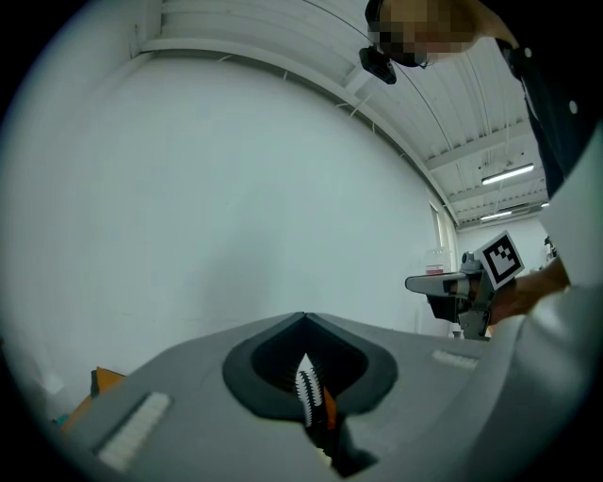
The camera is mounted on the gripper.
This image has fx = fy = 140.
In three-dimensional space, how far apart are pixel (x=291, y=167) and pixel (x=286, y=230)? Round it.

about 34 centimeters

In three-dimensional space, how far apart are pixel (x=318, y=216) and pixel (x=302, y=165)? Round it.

about 30 centimeters

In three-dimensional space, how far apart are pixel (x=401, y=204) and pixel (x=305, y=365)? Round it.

about 151 centimeters

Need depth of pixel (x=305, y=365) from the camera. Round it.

about 53 centimeters

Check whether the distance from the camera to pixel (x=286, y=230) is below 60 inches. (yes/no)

yes

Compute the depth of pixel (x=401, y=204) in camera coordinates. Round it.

about 122 centimeters

